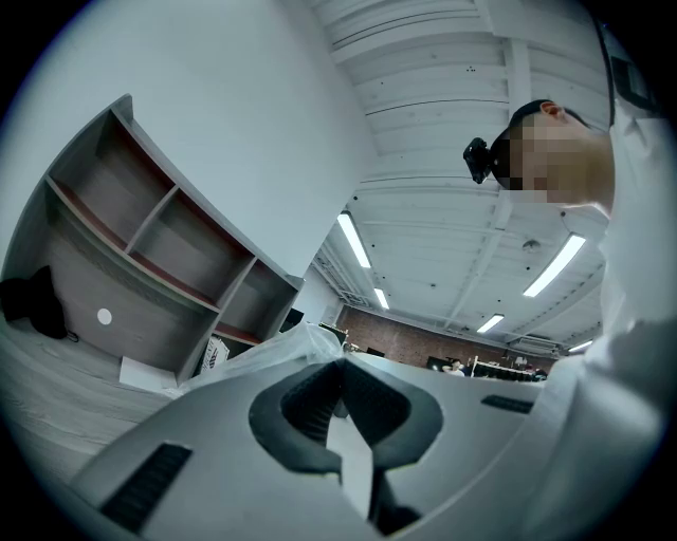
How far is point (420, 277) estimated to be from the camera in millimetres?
3043

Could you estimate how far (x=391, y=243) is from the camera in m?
2.62

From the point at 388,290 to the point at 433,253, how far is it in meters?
2.03

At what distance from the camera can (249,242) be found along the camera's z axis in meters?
0.58

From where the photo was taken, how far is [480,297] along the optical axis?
258.5cm

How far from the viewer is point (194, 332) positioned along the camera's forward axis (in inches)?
16.95

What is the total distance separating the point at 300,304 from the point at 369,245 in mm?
2653

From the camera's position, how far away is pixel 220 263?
508 mm

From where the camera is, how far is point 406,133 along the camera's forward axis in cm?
115.8

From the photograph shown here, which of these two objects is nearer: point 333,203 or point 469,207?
point 333,203

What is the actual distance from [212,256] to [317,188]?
0.66 meters

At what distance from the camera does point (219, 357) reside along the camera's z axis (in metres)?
0.36

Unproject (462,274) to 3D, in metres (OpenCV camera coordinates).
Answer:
(2.211, 0.021, 2.380)

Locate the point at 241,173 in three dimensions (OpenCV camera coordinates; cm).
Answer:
(-36.4, -38.2, 50.2)

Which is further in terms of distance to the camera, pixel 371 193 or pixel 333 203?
pixel 371 193

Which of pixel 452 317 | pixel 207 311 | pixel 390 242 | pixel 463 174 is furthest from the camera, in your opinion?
pixel 452 317

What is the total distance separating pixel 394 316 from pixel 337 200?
14.849 feet
